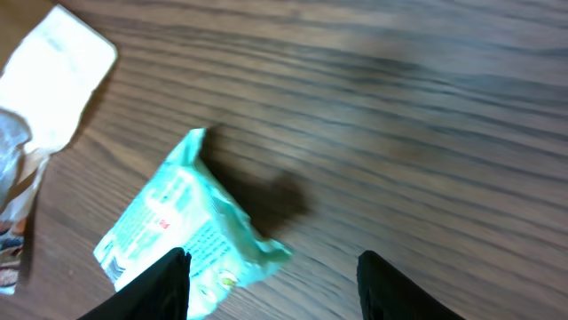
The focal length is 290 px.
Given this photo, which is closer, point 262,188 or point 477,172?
point 477,172

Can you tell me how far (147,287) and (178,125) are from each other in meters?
0.111

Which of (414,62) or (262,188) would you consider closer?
(414,62)

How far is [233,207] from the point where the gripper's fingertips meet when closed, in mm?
45

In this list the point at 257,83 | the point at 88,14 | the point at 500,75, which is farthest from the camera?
the point at 88,14

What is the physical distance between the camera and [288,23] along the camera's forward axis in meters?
0.134

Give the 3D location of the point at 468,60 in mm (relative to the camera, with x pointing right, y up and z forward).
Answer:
(75, 39, 115)

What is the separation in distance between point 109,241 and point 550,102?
0.219m

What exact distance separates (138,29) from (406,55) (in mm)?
142

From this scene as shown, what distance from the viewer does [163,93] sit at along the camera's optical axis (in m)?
0.163

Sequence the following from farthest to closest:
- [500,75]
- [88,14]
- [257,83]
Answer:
[88,14]
[257,83]
[500,75]

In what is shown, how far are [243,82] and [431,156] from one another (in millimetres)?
95

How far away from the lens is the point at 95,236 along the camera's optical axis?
20.2 cm

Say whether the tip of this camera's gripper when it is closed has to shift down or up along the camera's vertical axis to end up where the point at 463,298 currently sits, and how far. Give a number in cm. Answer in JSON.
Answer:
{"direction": "down", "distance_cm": 3.0}

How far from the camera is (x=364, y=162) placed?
0.135 metres

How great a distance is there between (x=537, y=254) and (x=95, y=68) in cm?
23.7

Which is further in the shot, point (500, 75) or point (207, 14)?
point (207, 14)

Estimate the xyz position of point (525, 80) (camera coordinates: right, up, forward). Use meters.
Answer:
(0.095, 0.030, 0.110)

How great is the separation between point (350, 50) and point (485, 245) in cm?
10.5

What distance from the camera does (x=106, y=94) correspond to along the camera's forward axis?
6.91 inches

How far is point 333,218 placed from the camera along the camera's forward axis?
14.5 centimetres

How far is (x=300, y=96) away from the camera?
13.9 cm

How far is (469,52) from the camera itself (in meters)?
0.114

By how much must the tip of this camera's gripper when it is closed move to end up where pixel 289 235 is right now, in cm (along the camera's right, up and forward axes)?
(0.5, -0.6, 5.9)

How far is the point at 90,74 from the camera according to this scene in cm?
16.4

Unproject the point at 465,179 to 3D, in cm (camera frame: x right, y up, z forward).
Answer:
(7.9, -0.9, 12.3)

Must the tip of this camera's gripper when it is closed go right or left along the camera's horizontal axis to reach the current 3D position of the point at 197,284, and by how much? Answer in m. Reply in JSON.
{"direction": "left", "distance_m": 0.041}
